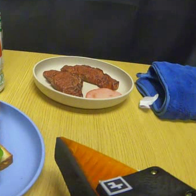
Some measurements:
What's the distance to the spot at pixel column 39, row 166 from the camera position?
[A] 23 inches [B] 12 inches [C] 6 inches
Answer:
[C] 6 inches
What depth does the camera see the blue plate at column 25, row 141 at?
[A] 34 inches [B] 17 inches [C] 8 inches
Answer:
[C] 8 inches
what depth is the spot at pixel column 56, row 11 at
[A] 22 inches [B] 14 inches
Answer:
[A] 22 inches
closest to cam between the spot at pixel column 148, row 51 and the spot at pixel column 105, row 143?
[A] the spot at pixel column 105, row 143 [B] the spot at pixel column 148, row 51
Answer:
[A] the spot at pixel column 105, row 143
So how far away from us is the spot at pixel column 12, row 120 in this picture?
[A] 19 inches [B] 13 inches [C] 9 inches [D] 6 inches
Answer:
[C] 9 inches
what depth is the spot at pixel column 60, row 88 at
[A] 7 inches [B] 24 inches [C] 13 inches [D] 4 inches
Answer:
[C] 13 inches
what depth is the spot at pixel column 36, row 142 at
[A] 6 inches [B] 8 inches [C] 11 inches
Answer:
[B] 8 inches
